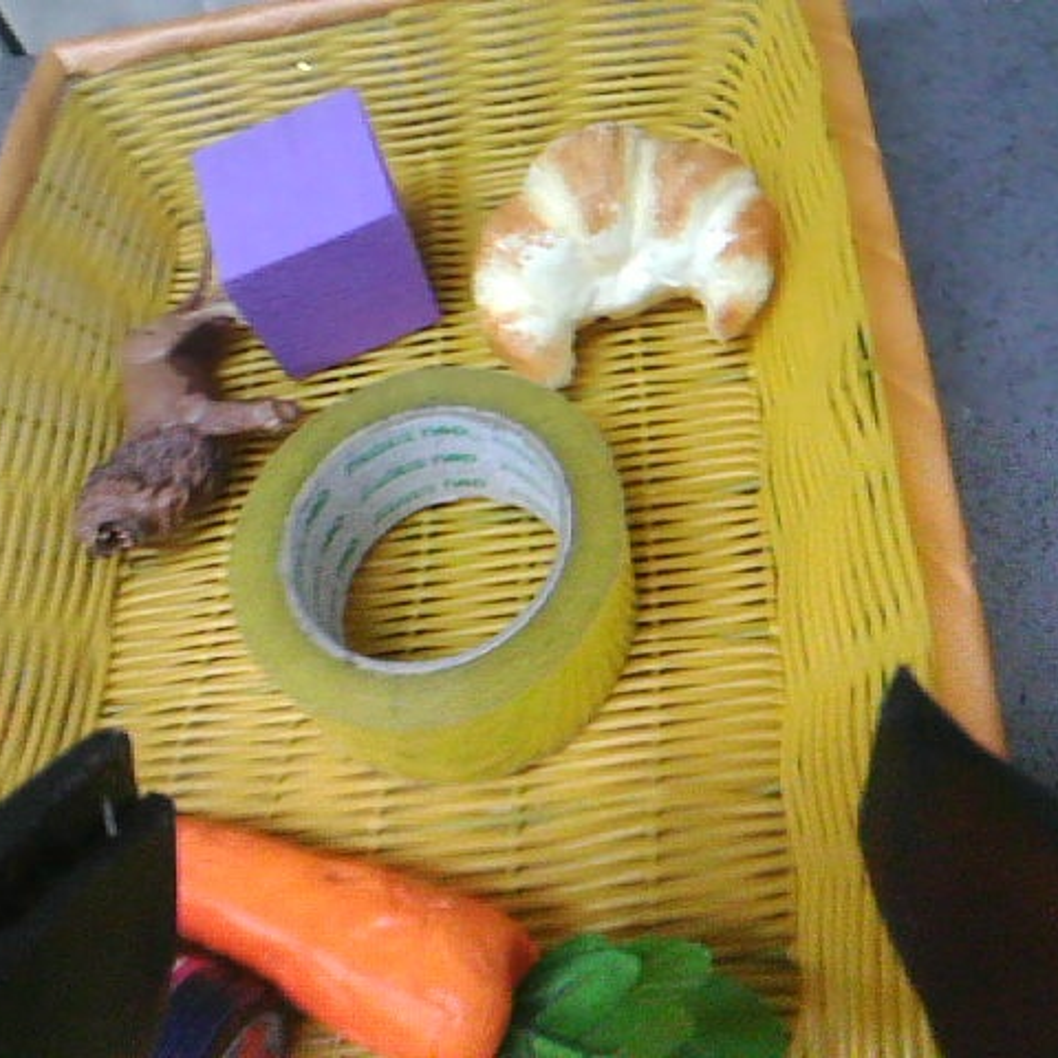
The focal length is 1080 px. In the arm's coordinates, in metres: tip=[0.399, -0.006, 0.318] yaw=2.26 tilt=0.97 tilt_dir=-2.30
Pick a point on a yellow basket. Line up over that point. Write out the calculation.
Yellow basket: at (799, 552)
Spot straight below the gripper: (666, 1031)
Gap right in the image: about 0.049 m
Gap up in the image: about 0.120 m
Image right, in the arm's axes = (cos(yaw), sin(yaw)) = (cos(2.26), sin(2.26)) = (-0.636, 0.772)
Image up, in the arm's axes = (-sin(yaw), cos(yaw)) = (-0.772, -0.636)
Move = gap right * image right + gap up * image up = 0.049 * (-0.636, 0.772) + 0.120 * (-0.772, -0.636) = (-0.124, -0.038) m
Target = tip + move = (0.399, -0.006) + (-0.124, -0.038) = (0.275, -0.044) m
Distance to move = sqrt((-0.124)^2 + (-0.038)^2) = 0.130 m
Lined up to begin with (within 0.02 m)? 0.130 >= 0.02, so no
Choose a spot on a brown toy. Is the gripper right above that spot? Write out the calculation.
Brown toy: at (168, 468)
Spot straight below the gripper: (666, 1031)
Gap right in the image: about -0.140 m
Gap up in the image: about 0.166 m
Image right, in the arm's axes = (cos(yaw), sin(yaw)) = (cos(2.26), sin(2.26)) = (-0.636, 0.772)
Image up, in the arm's axes = (-sin(yaw), cos(yaw)) = (-0.772, -0.636)
Move = gap right * image right + gap up * image up = -0.140 * (-0.636, 0.772) + 0.166 * (-0.772, -0.636) = (-0.039, -0.214) m
Target = tip + move = (0.399, -0.006) + (-0.039, -0.214) = (0.360, -0.220) m
Distance to move = sqrt((-0.039)^2 + (-0.214)^2) = 0.218 m
Lined up (within 0.02 m)? 0.218 >= 0.02, so no
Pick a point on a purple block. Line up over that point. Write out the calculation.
Purple block: at (320, 265)
Spot straight below the gripper: (666, 1031)
Gap right in the image: about -0.082 m
Gap up in the image: about 0.215 m
Image right, in the arm's axes = (cos(yaw), sin(yaw)) = (cos(2.26), sin(2.26)) = (-0.636, 0.772)
Image up, in the arm's axes = (-sin(yaw), cos(yaw)) = (-0.772, -0.636)
Move = gap right * image right + gap up * image up = -0.082 * (-0.636, 0.772) + 0.215 * (-0.772, -0.636) = (-0.114, -0.200) m
Target = tip + move = (0.399, -0.006) + (-0.114, -0.200) = (0.285, -0.206) m
Distance to move = sqrt((-0.114)^2 + (-0.200)^2) = 0.230 m
Lined up to begin with (within 0.02 m)? 0.230 >= 0.02, so no
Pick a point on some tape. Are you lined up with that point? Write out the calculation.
Tape: at (472, 715)
Spot straight below the gripper: (666, 1031)
Gap right in the image: about -0.038 m
Gap up in the image: about 0.067 m
Image right, in the arm's axes = (cos(yaw), sin(yaw)) = (cos(2.26), sin(2.26)) = (-0.636, 0.772)
Image up, in the arm's axes = (-sin(yaw), cos(yaw)) = (-0.772, -0.636)
Move = gap right * image right + gap up * image up = -0.038 * (-0.636, 0.772) + 0.067 * (-0.772, -0.636) = (-0.028, -0.072) m
Target = tip + move = (0.399, -0.006) + (-0.028, -0.072) = (0.371, -0.078) m
Distance to move = sqrt((-0.028)^2 + (-0.072)^2) = 0.077 m
Lined up (within 0.02 m)? 0.077 >= 0.02, so no
